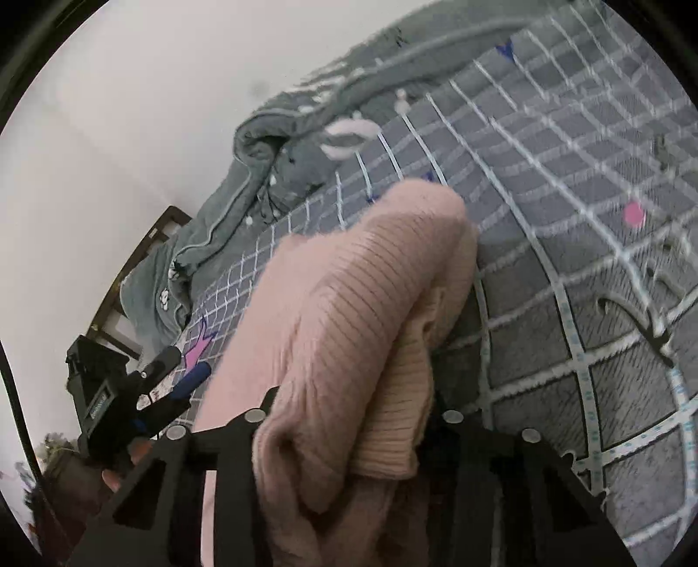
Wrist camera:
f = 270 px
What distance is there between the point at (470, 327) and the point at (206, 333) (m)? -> 0.498
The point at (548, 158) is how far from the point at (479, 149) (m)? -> 0.071
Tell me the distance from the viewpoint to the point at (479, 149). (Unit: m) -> 0.197
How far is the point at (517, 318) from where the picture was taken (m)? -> 0.106
